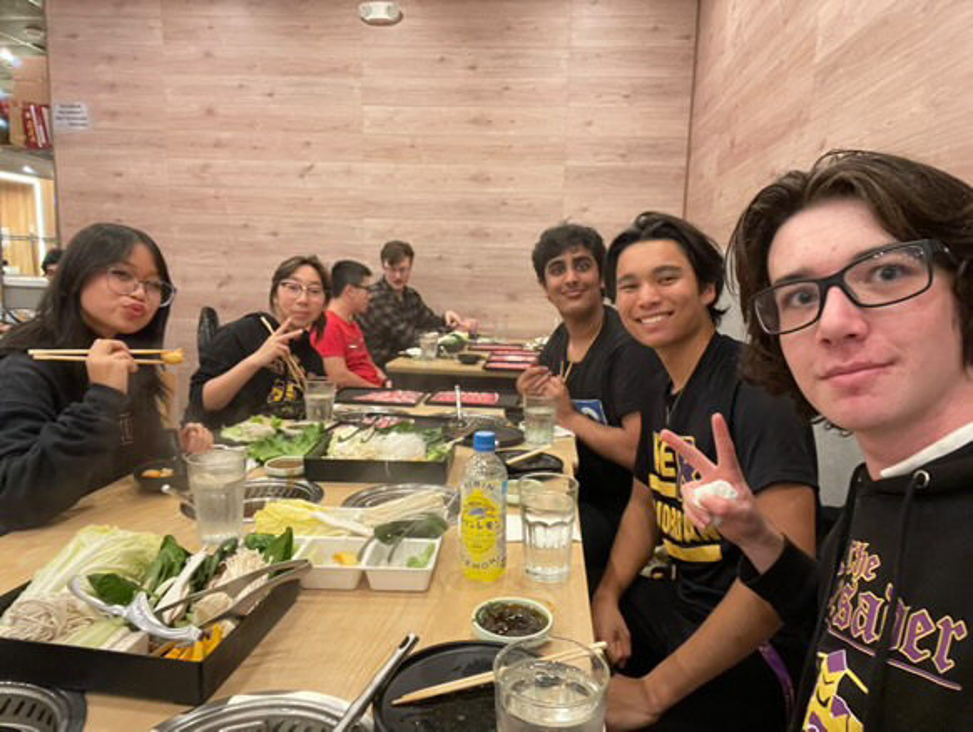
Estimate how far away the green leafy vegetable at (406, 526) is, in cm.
120.3
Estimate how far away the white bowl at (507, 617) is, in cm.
94.7
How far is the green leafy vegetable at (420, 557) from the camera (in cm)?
113.9
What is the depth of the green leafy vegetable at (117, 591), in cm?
89.0
